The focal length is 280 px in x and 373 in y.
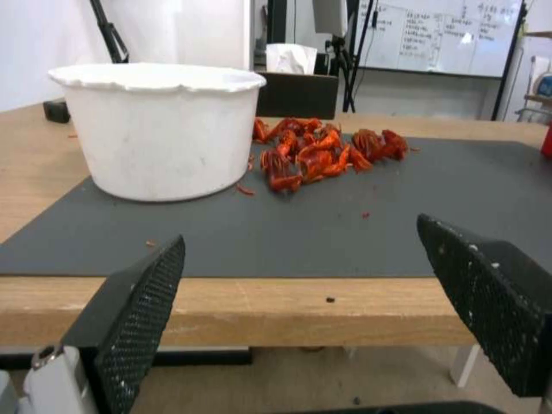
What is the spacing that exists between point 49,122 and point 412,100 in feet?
9.91

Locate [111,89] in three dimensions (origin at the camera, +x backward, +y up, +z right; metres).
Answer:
(-0.237, 0.076, -0.136)

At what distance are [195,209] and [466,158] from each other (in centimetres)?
45.9

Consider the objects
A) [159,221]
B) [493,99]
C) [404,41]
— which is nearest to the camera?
[159,221]

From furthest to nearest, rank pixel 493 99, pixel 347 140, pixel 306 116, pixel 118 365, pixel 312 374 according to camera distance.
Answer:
pixel 493 99 → pixel 312 374 → pixel 306 116 → pixel 347 140 → pixel 118 365

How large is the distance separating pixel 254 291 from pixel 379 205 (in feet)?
0.59

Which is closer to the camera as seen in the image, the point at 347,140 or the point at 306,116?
the point at 347,140

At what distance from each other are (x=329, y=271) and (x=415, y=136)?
0.49 meters

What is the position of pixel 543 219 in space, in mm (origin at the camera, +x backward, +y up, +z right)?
(-300, -9, 298)

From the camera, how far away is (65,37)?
0.71 meters

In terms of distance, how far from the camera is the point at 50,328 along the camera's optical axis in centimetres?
17.7

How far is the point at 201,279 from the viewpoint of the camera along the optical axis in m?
0.20

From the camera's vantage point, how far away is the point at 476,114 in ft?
9.55

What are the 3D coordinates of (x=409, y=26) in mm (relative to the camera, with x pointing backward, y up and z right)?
(-2363, 1177, 1184)

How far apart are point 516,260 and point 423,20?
286.2cm

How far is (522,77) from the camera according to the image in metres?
2.52

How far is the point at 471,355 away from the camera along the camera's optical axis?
993 mm

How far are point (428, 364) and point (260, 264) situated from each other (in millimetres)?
1198

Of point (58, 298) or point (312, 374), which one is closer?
point (58, 298)

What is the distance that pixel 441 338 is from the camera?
0.19 meters

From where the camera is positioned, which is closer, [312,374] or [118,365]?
[118,365]

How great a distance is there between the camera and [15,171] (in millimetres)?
345

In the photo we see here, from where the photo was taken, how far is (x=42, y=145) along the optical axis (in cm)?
43.1
